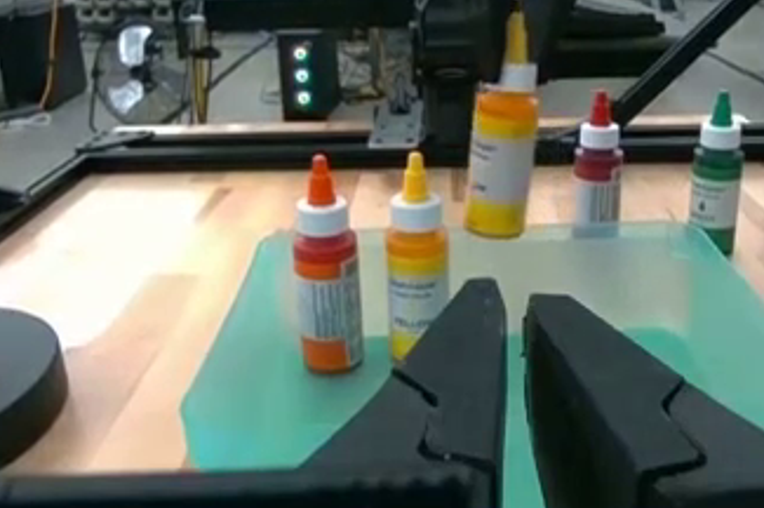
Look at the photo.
To bring the orange-topped bottle at column 327, row 266 within the gripper's grasp, should the gripper travel toward the camera image's left side? yes
Which side should I shove the teal tray at column 645, row 271 from, right or left, so it slides out of the frame across the more distant side edge? right
